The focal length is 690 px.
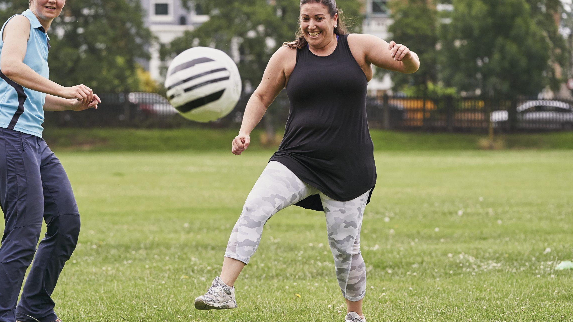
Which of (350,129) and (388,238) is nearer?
(350,129)

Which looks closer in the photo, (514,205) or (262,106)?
(262,106)

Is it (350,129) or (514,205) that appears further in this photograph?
(514,205)

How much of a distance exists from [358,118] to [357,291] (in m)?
1.14

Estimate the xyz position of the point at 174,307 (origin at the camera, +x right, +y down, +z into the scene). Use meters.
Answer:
(-0.85, 1.11, 5.26)

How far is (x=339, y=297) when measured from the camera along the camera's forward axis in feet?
18.8

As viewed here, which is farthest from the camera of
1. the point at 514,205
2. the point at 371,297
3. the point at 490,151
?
the point at 490,151

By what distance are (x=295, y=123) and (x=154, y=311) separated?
1.87m

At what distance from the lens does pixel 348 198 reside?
432 cm

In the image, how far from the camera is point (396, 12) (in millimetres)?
41425

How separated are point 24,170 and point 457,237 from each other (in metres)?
6.01

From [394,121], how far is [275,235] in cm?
2881

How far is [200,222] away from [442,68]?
30.0 metres

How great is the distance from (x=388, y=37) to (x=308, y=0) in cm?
3982

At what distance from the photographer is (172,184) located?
53.9 ft

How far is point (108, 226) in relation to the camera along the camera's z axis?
32.4ft

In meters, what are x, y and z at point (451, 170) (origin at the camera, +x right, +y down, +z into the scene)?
(4.87, 0.29, 20.51)

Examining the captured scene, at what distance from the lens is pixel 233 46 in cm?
4563

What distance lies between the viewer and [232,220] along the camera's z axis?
415 inches

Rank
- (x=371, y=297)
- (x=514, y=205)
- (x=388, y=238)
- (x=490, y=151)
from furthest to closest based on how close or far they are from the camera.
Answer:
(x=490, y=151) > (x=514, y=205) > (x=388, y=238) > (x=371, y=297)

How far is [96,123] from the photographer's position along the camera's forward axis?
117 feet

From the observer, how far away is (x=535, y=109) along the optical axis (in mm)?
38165

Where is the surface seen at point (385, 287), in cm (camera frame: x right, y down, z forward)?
(86, 111, 610)
